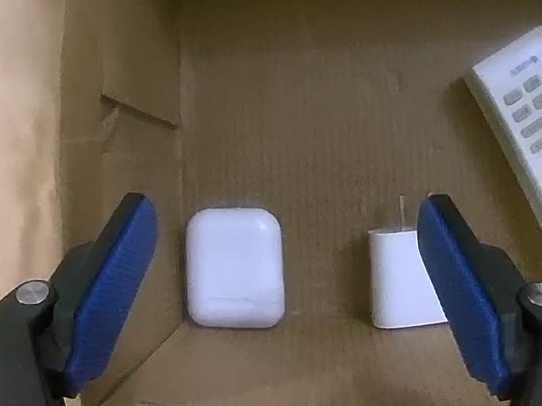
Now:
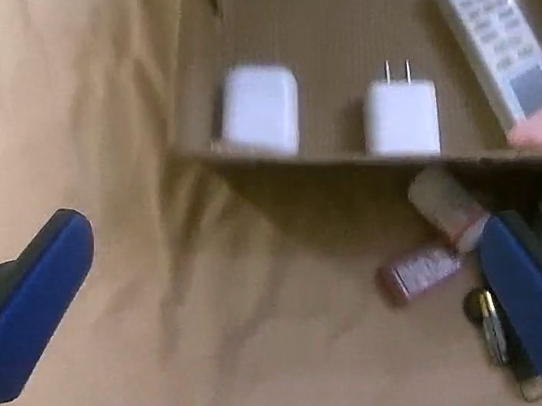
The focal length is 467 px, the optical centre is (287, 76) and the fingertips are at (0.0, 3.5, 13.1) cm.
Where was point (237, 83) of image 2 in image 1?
[201, 231]
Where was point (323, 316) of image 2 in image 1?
out of view
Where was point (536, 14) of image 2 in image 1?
out of view
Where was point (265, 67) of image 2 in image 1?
[236, 207]
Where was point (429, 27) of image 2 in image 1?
[461, 125]
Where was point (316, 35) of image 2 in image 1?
[306, 147]
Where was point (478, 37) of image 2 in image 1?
[526, 145]
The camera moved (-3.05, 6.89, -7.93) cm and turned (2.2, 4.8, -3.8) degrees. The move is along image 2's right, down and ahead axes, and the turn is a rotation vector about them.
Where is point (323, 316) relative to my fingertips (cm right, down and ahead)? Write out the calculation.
Match in image 1: out of view, so can't triangulate
Depth ≈ 22.1 cm
Right of the camera ≈ 1.9 cm
Down from the camera ≈ 12.6 cm
From the fingertips = (right, down, depth) - fingertips = (1.9, 12.6, 22.1) - (0.0, 3.5, 13.1) = (1.9, 9.1, 9.0) cm
Would the fingertips close on that exact spot? no
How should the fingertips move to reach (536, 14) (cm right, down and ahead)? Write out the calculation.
Match in image 1: out of view, so can't triangulate
Depth ≈ 29.7 cm
Right of the camera ≈ 17.8 cm
Down from the camera ≈ -4.4 cm
From the fingertips = (right, down, depth) - fingertips = (17.8, -4.4, 29.7) - (0.0, 3.5, 13.1) = (17.8, -7.9, 16.6) cm
Would the fingertips close on that exact spot? no
